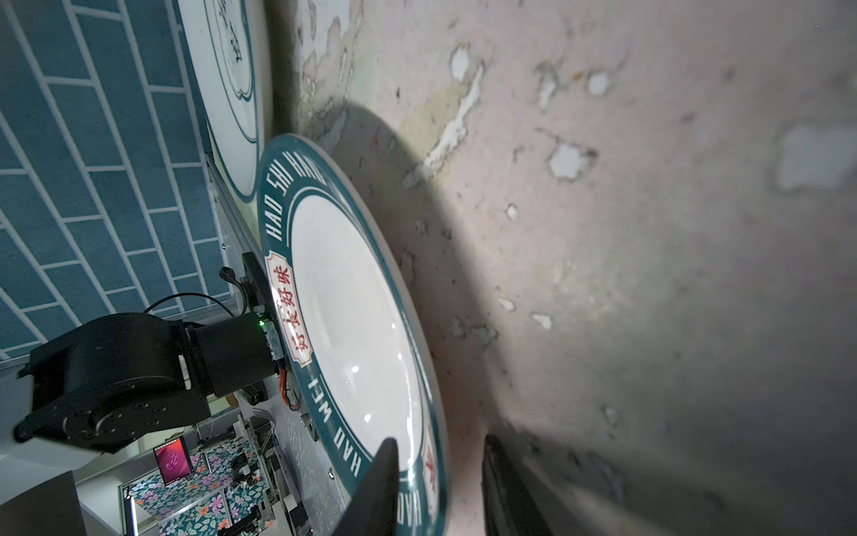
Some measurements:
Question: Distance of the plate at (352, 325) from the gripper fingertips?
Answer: 3 inches

